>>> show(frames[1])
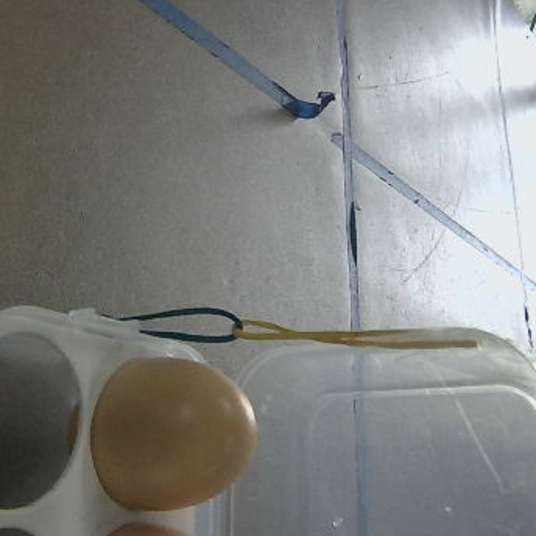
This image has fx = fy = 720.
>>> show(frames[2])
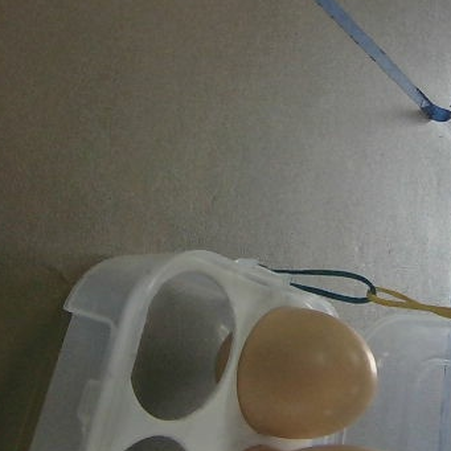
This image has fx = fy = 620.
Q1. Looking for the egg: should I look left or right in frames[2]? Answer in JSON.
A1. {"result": "right"}

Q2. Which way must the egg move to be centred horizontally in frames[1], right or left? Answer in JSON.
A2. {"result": "right"}

